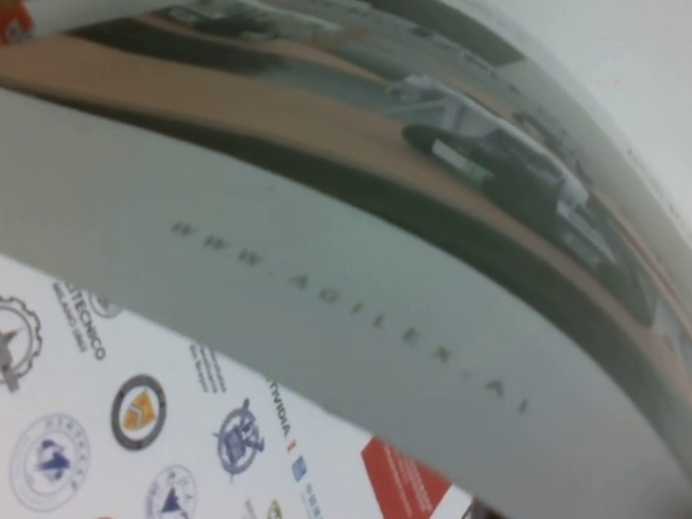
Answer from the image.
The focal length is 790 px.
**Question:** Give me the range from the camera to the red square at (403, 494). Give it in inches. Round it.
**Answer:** 12 in

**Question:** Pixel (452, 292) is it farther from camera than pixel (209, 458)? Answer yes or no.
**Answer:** no

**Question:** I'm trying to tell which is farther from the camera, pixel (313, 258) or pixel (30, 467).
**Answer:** pixel (30, 467)

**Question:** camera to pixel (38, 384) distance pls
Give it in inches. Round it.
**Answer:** 7 in

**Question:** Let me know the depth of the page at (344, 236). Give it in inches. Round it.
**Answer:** 5 in

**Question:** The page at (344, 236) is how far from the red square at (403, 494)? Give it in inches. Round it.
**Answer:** 8 in

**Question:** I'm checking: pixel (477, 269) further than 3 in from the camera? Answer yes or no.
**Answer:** yes

